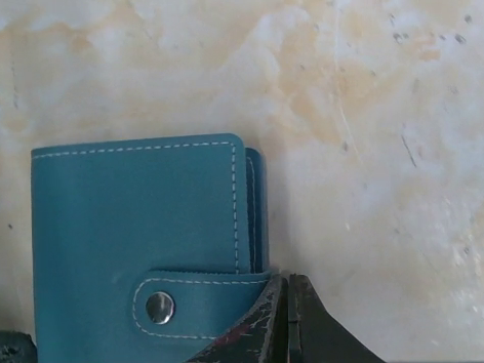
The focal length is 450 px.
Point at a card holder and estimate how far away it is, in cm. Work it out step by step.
Position in the image: (150, 204)
Edges: (34, 257), (266, 246)
Size in pixels = sqrt((266 - 34)**2 + (257 - 246)**2) = 232 px
Physical size ~ 7.5 cm
Depth = focal length * physical size / size in pixels = 450 * 7.5 / 232 = 14.5 cm
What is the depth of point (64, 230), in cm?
14.1
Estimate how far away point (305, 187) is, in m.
0.155
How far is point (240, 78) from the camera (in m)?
0.158
